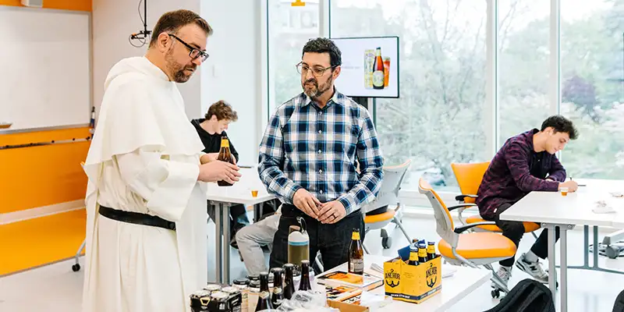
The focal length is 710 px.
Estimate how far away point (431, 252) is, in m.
2.615
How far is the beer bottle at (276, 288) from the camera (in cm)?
233.6
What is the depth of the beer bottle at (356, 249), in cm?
290.0
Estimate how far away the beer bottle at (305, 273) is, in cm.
251.8
